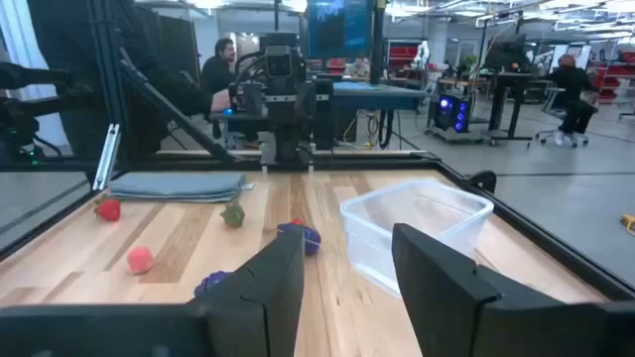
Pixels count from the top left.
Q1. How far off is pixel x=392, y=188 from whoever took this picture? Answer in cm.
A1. 44.0 cm

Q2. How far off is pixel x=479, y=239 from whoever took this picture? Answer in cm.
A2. 48.8 cm

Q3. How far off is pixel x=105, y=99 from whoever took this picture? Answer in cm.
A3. 68.0 cm

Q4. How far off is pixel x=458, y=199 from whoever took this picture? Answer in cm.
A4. 43.9 cm

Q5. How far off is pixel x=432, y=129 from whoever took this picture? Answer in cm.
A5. 501.8 cm

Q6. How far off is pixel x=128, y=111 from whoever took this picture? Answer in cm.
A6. 70.2 cm

